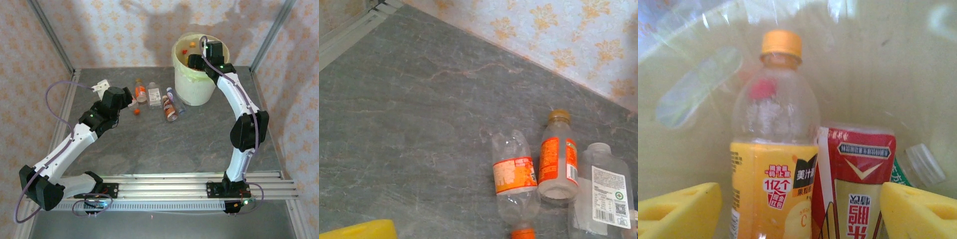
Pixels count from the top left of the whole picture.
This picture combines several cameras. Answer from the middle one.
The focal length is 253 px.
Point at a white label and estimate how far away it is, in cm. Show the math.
Position in the image: (604, 196)
Edge pixels: (611, 171), (611, 224)
Apparent span = 224 - 171 = 53 px
Real span ~ 8.1 cm
Distance from the camera = focal length * real span / apparent span = 253 * 8.1 / 53 = 38.7 cm
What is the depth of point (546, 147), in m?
0.389
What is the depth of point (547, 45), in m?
0.525
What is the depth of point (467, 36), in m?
0.538
